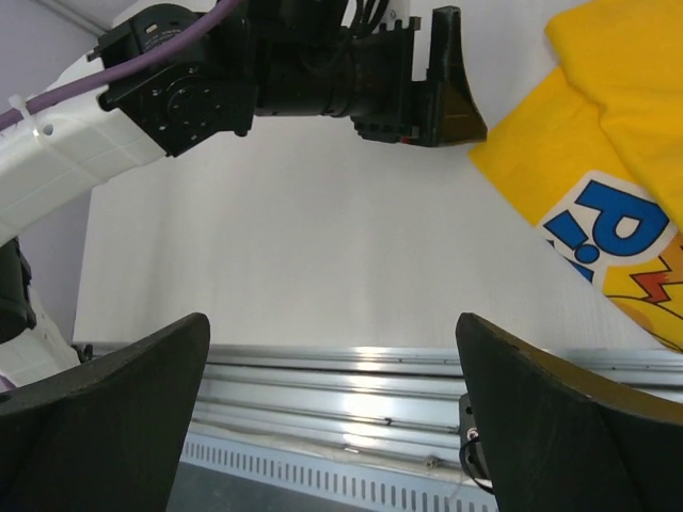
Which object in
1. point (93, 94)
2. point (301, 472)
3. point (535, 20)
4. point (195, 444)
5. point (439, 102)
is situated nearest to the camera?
point (93, 94)

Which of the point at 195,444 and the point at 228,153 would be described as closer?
the point at 195,444

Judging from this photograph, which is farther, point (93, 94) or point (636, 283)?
point (636, 283)

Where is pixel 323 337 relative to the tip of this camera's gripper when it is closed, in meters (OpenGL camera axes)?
(-0.016, -0.068, -0.326)

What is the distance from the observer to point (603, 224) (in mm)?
341

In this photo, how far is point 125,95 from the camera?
0.23 metres

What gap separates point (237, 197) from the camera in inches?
23.34

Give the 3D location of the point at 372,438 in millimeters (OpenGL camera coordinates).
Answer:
(32, -180, -419)

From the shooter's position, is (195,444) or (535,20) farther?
(195,444)

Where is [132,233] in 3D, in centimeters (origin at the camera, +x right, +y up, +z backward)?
(-36.7, 4.7, -73.2)

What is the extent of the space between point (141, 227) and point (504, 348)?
0.73 meters

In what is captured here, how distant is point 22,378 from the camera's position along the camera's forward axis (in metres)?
0.44

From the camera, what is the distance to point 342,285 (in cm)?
47.2

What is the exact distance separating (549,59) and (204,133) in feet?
1.05

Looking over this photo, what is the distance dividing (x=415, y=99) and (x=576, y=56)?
15.7 cm

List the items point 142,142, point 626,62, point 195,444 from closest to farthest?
point 142,142 < point 626,62 < point 195,444

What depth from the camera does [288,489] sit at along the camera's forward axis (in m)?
0.46

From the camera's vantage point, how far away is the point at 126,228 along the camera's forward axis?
2.447 feet

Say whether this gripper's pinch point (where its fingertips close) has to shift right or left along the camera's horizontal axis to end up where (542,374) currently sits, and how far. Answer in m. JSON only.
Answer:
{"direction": "right", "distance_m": 0.047}

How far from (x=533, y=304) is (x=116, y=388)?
34.7 cm

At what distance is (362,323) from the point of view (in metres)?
0.45

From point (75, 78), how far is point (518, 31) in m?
0.39

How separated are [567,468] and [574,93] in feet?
1.26

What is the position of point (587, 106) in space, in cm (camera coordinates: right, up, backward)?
(21.5, 13.4, -36.1)

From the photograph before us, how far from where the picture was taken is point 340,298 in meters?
0.47

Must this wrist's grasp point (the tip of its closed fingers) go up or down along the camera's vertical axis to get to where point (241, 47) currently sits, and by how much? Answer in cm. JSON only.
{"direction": "up", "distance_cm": 14.4}

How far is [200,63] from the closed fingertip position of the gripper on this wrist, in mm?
176
